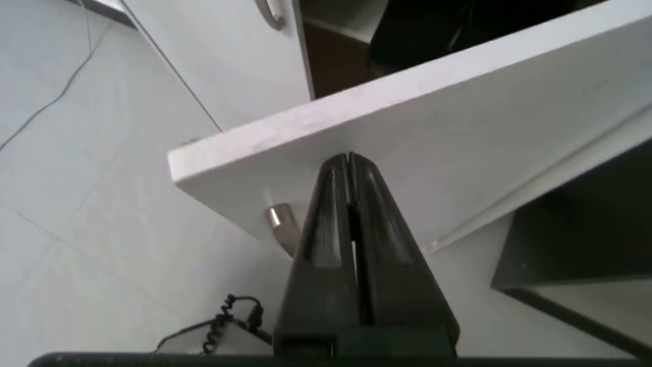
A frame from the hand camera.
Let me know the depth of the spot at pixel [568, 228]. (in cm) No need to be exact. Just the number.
64

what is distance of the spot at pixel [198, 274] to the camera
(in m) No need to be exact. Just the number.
1.00

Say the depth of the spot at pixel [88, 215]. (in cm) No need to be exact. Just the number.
109

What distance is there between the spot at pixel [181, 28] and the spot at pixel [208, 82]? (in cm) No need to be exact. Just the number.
13

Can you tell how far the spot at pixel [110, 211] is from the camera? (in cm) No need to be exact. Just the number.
109

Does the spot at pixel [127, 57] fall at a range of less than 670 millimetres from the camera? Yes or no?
no

